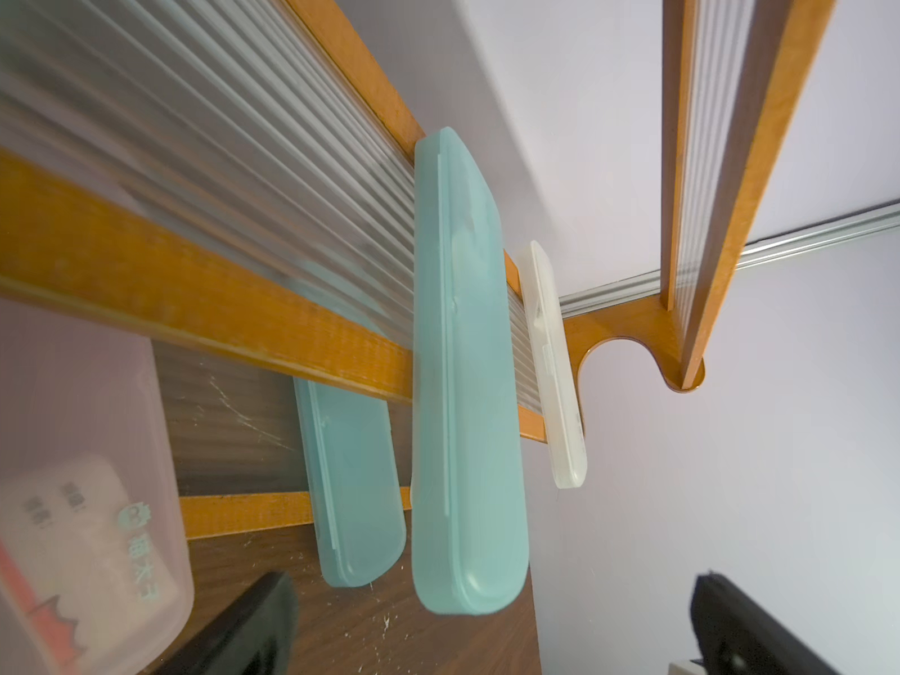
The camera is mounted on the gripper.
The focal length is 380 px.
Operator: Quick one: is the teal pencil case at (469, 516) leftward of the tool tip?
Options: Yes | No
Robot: Yes
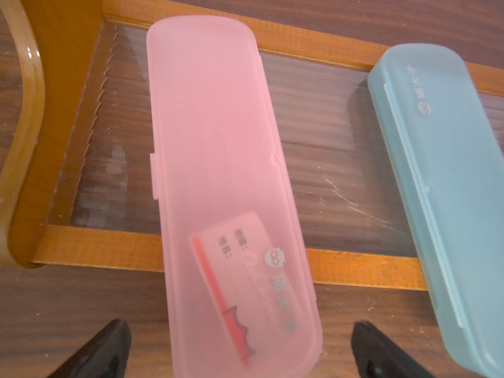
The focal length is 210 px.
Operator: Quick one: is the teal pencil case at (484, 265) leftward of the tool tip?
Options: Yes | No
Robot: No
